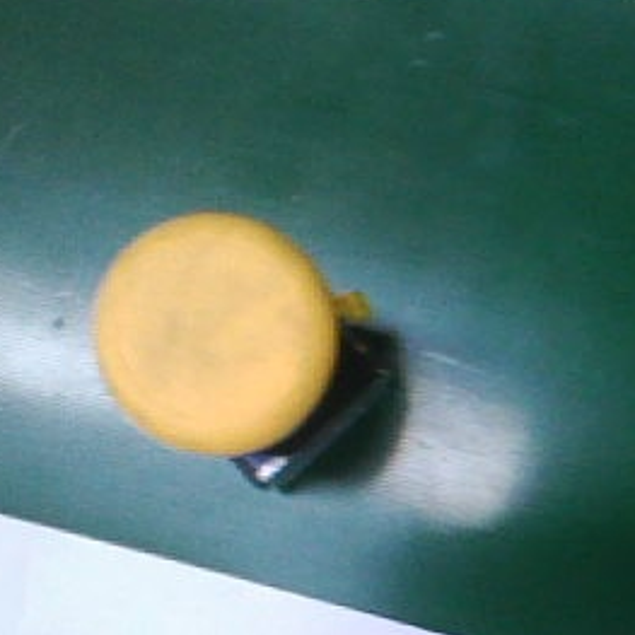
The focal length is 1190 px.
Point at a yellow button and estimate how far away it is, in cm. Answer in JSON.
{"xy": [213, 315], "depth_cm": 18.5}
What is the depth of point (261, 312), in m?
0.185
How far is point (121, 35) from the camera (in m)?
0.264
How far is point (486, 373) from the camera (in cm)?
25.9
